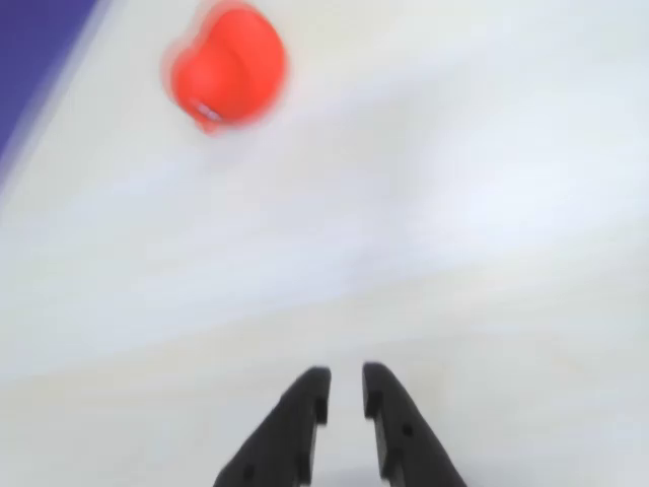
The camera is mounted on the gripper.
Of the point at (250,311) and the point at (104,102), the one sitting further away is the point at (104,102).
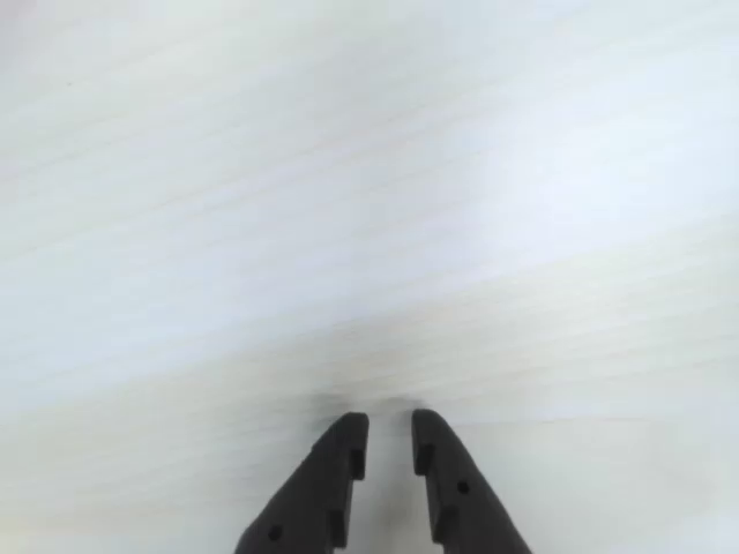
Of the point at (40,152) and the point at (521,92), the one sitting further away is the point at (40,152).
